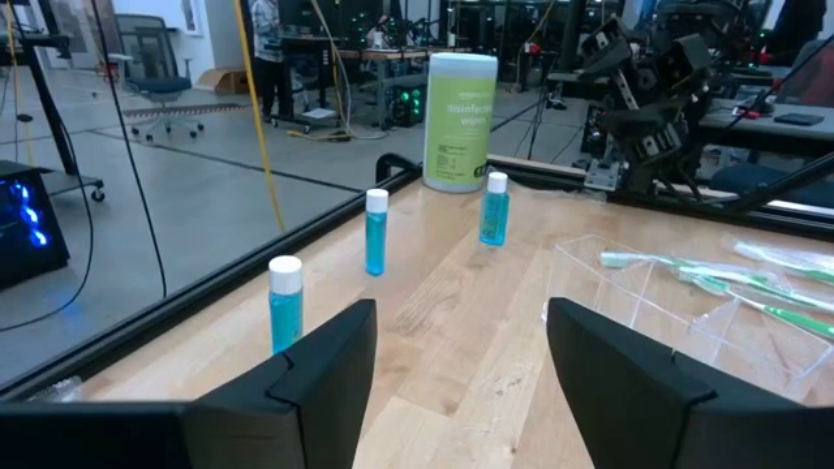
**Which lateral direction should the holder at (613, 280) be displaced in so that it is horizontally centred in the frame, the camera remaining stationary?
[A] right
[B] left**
[B] left

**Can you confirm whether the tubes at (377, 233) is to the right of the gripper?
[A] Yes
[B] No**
[B] No

